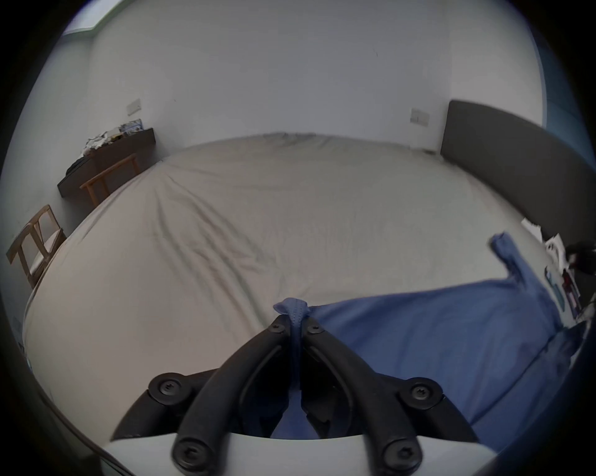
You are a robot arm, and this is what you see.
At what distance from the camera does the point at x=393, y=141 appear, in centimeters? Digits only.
104
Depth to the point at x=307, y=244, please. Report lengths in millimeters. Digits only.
305
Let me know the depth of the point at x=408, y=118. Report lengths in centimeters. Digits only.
92
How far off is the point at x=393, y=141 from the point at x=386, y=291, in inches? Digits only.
50
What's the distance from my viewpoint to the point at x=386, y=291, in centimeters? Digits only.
22
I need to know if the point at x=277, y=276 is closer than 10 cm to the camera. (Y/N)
N.
